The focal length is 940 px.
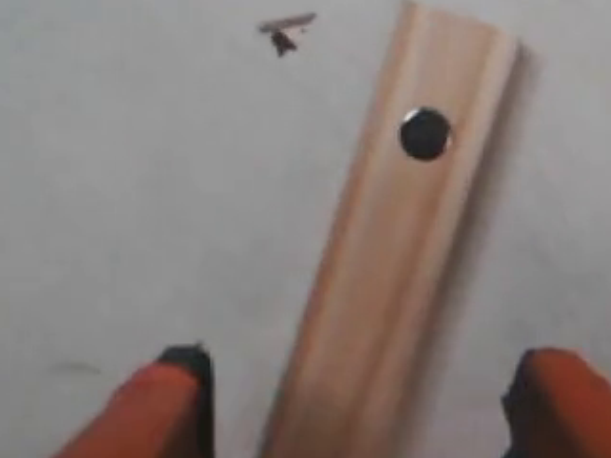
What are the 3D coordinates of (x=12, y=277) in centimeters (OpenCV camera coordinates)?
(-4.5, 0.7, 15.0)

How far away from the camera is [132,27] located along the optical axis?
140 millimetres

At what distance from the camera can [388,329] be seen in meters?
0.14

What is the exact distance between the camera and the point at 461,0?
0.14 metres

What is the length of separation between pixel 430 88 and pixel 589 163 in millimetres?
27

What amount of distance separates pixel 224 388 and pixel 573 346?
0.181 feet

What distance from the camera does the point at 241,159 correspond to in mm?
144

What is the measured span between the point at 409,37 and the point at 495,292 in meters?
0.04

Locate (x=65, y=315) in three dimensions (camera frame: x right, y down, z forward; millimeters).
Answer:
(-37, 13, 150)

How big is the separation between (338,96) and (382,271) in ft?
0.09

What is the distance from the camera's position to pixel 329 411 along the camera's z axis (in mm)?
145

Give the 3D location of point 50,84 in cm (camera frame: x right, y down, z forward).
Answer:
(-3.8, -2.2, 14.3)

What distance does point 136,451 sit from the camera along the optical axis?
91mm

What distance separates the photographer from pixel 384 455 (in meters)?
0.15

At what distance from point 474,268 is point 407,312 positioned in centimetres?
1.3

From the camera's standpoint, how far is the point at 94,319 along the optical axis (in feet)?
0.49

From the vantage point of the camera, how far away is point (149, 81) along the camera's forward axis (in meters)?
0.14
